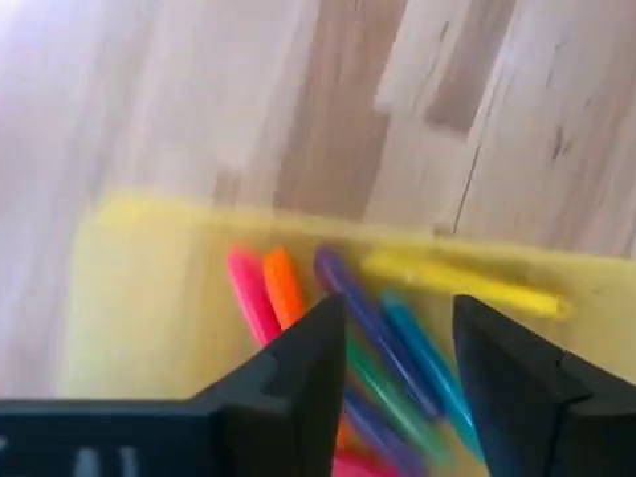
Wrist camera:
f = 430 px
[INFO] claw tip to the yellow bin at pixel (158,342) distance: 146 mm
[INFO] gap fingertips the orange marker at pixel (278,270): 82 mm
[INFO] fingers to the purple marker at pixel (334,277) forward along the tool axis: 77 mm
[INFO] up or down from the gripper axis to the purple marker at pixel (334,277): Down
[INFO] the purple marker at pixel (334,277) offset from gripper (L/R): Left: 25 mm
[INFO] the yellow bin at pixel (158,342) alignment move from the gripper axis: Left: 110 mm and down: 58 mm
